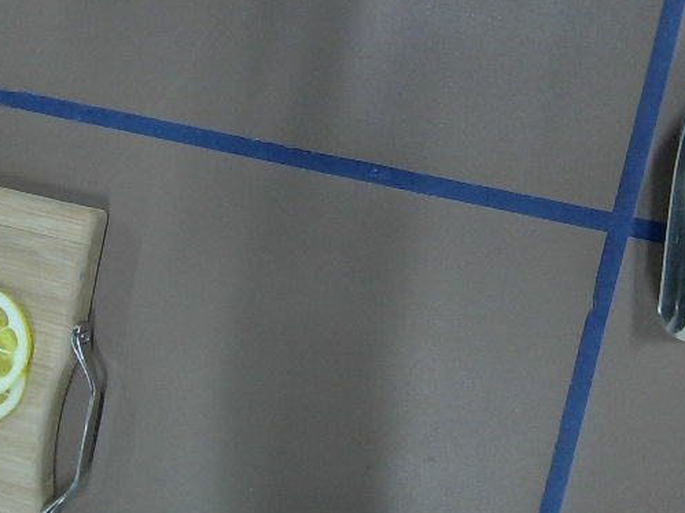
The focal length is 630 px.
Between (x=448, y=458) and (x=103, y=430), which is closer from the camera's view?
(x=448, y=458)

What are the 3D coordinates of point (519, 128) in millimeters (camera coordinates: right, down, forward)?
(88, -64, 315)

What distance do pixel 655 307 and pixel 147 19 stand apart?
0.982 ft

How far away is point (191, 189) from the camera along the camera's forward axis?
0.337m

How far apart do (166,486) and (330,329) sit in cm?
12.6

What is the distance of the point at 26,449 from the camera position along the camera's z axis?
34.0 centimetres

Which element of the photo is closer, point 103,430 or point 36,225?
point 36,225

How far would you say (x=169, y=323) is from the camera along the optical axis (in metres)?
0.344

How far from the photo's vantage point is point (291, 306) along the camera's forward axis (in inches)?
13.21

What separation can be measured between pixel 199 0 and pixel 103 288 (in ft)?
0.537

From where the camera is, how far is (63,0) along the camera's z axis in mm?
338

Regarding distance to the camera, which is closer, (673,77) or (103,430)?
(673,77)

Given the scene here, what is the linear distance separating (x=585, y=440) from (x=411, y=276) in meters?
0.119

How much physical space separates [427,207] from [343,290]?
0.199ft

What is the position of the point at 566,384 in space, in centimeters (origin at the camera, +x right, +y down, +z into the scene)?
(11.2, 6.4, 32.2)

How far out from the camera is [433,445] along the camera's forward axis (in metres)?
0.332

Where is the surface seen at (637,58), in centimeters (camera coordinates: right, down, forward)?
(14.3, -9.6, 30.6)

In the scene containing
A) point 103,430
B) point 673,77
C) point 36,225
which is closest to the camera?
point 673,77

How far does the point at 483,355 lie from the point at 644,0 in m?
0.190

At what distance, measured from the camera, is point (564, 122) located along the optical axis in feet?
1.025

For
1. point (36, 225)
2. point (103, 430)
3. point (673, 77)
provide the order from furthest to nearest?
point (103, 430) → point (36, 225) → point (673, 77)

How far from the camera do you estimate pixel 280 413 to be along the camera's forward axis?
1.116 ft

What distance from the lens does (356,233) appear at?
0.329m
